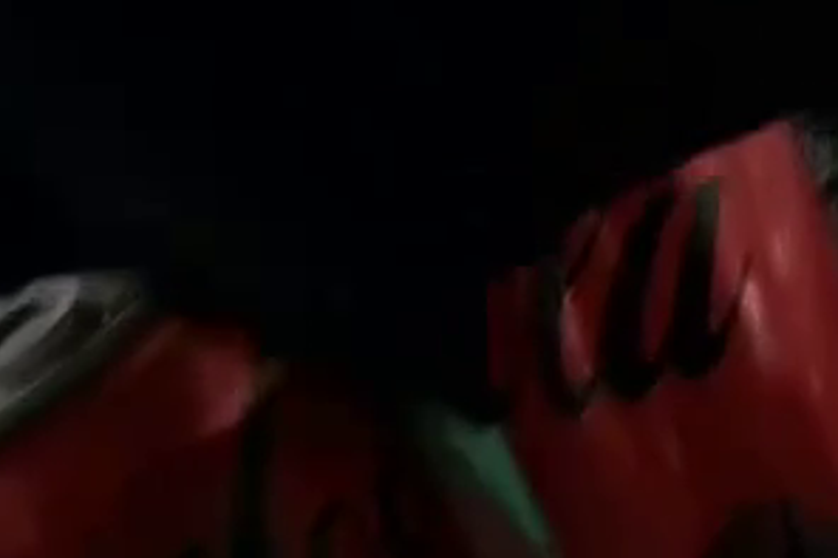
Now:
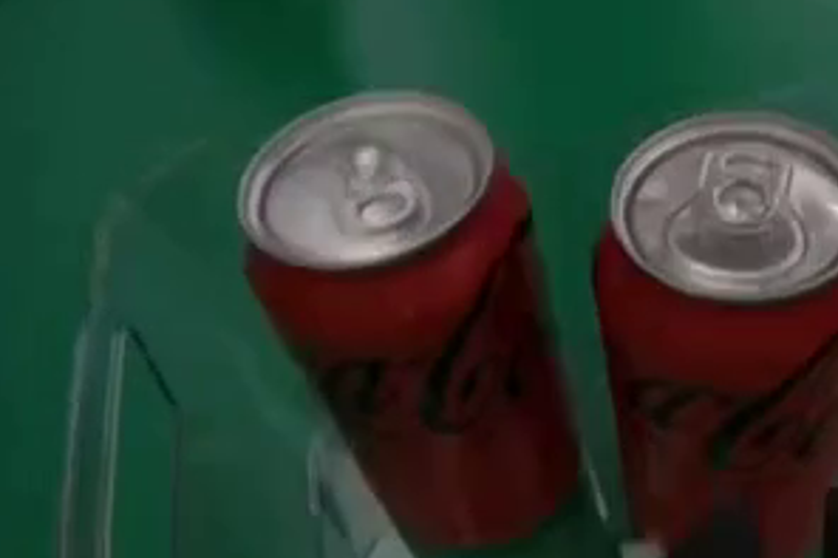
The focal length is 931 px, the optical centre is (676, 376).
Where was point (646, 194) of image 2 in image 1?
moved
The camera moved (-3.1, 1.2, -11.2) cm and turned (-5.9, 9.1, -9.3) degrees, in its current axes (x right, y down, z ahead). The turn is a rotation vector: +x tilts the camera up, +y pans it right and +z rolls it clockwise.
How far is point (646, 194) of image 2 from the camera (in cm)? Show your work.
Match in image 1: it moved, so can't triangulate
Depth by eye ≈ 19.1 cm
